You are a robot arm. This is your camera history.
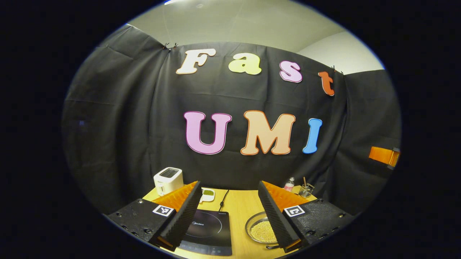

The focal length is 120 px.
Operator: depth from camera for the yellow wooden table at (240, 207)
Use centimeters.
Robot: 52.4 cm.
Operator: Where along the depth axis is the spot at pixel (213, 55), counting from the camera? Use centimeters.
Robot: 67.4 cm.
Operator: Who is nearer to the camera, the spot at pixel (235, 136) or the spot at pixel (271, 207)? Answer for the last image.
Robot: The spot at pixel (271, 207).
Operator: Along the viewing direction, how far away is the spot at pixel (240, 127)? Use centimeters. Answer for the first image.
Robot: 69.1 cm.
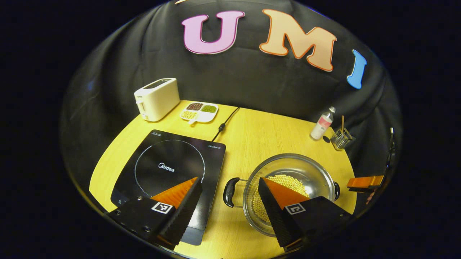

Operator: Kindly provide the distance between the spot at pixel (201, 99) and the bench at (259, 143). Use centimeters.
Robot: 39.8 cm.
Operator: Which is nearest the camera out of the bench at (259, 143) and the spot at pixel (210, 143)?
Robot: The spot at pixel (210, 143).
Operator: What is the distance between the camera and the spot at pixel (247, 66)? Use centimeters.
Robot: 40.8 cm.
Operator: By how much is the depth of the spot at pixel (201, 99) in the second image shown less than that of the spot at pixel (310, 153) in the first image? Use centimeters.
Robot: 10.8 cm.
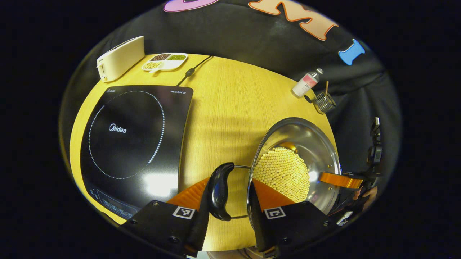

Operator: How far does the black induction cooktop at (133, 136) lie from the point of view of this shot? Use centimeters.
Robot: 14.6 cm.
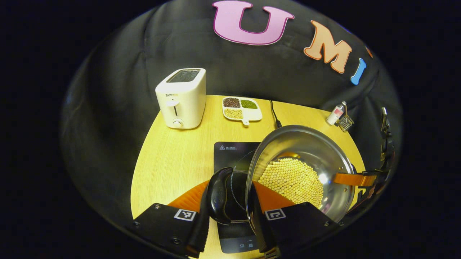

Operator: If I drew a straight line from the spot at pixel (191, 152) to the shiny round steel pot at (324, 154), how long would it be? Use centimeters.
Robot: 33.6 cm.
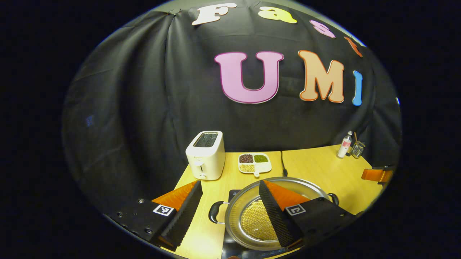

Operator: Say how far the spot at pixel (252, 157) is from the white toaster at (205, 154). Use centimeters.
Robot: 26.8 cm.
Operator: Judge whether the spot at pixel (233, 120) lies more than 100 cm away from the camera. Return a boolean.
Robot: False
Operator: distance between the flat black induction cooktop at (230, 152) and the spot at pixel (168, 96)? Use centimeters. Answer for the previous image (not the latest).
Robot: 21.2 cm.
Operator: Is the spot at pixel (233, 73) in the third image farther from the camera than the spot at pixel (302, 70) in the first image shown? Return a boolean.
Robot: False
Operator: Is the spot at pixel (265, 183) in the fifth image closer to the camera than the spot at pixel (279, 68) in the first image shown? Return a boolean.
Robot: True
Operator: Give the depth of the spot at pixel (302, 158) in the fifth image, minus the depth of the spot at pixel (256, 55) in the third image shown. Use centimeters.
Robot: 13.9 cm.
